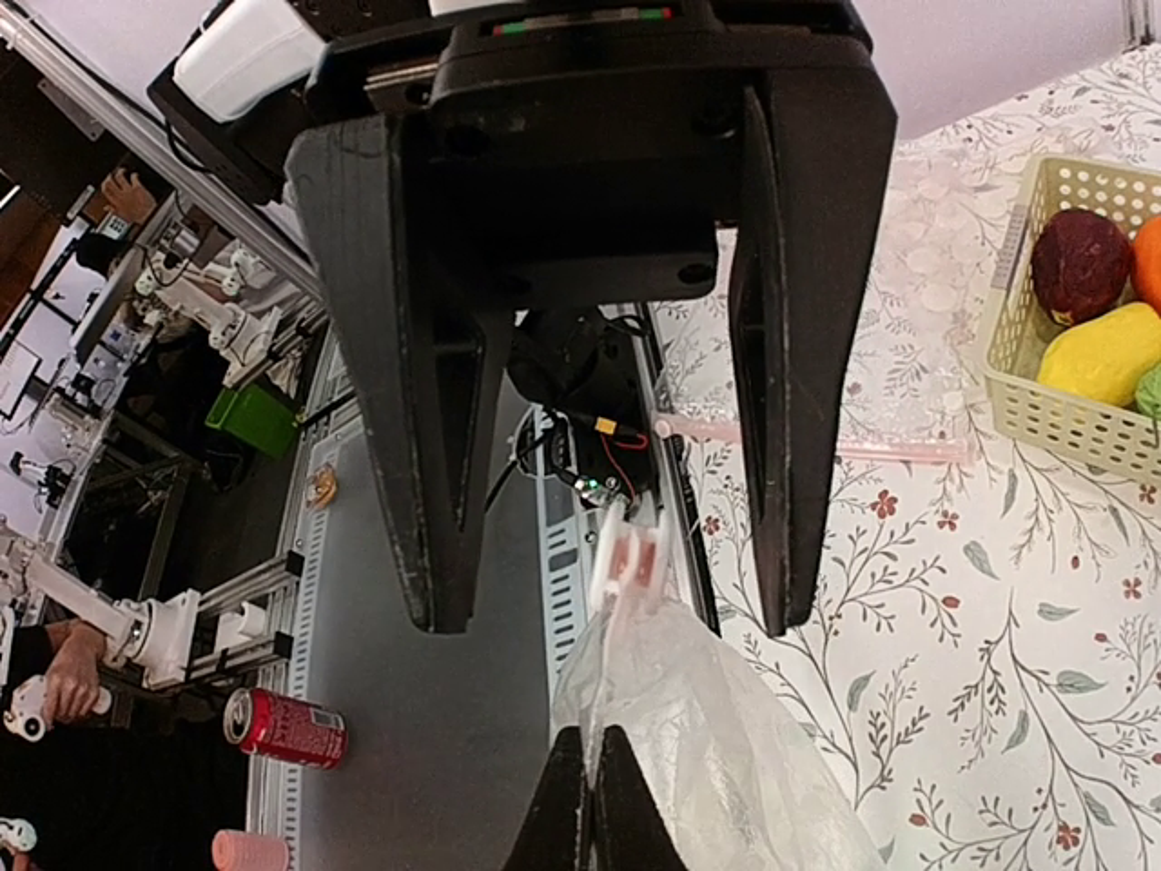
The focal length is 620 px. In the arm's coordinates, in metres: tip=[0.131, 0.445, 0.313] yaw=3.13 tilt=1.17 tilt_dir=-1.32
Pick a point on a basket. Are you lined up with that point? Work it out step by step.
Basket: at (1114, 440)
Going straight down, the gripper lands at: (863, 784)
Offset right in the image ≈ 0.200 m
Offset up in the image ≈ 0.138 m
Image right, in the arm's axes = (cos(yaw), sin(yaw)) = (cos(3.13), sin(3.13)) = (-1.000, 0.012)
Image up, in the arm's axes = (-sin(yaw), cos(yaw)) = (-0.012, -1.000)
Move = offset right × image right + offset up × image up = 0.200 × (-1.000, 0.012) + 0.138 × (-0.012, -1.000) = (-0.202, -0.136) m
Target = tip + move = (0.131, 0.445) + (-0.202, -0.136) = (-0.071, 0.309) m
Distance to move = √((-0.202)² + (-0.136)²) = 0.244 m
Lined up (within 0.02 m)? 0.244 ≥ 0.02, so no
